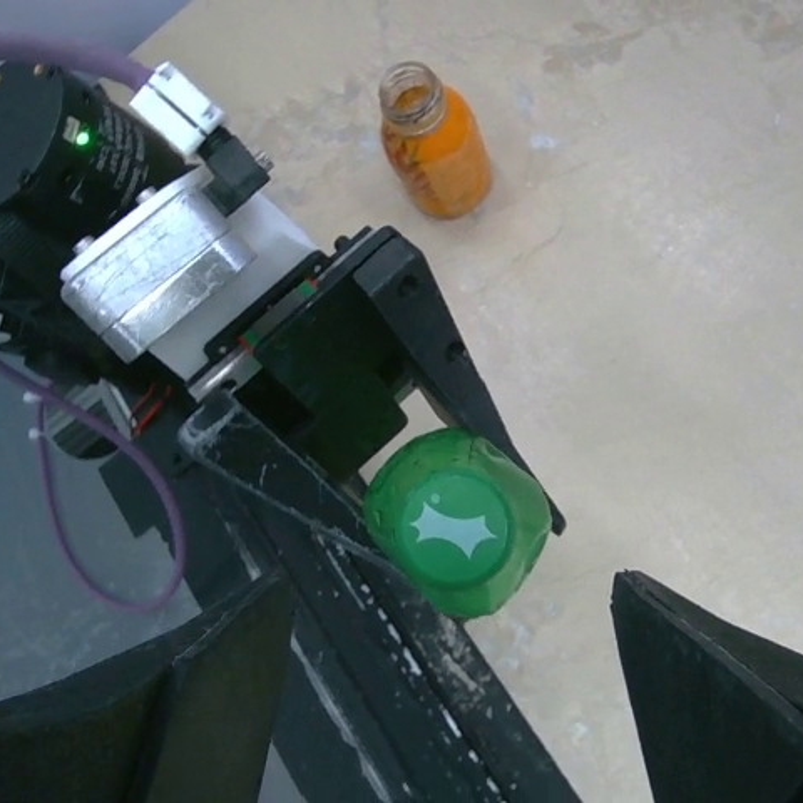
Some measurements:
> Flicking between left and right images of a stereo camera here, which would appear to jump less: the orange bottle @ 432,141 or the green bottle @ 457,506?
the orange bottle
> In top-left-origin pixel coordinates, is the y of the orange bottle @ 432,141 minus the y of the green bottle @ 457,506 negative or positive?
negative
